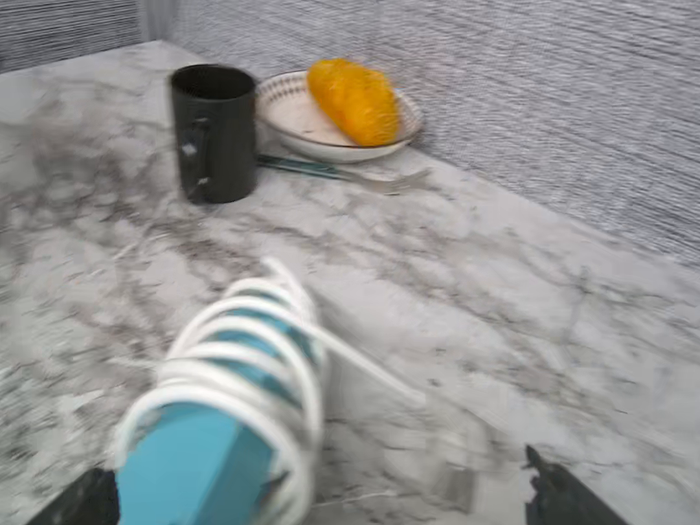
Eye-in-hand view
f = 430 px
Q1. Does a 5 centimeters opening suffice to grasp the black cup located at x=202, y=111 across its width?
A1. no

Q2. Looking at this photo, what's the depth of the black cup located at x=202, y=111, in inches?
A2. Roughly 15 inches from the viewpoint.

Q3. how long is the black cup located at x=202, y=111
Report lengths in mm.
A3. Somewhere around 127 millimeters.

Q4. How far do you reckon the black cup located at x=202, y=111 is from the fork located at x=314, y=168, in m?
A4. Just about 0.16 meters.

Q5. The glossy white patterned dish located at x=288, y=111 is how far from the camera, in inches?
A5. The camera is 22 inches from the glossy white patterned dish located at x=288, y=111.

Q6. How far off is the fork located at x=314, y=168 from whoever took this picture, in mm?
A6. Depth: 503 millimeters.

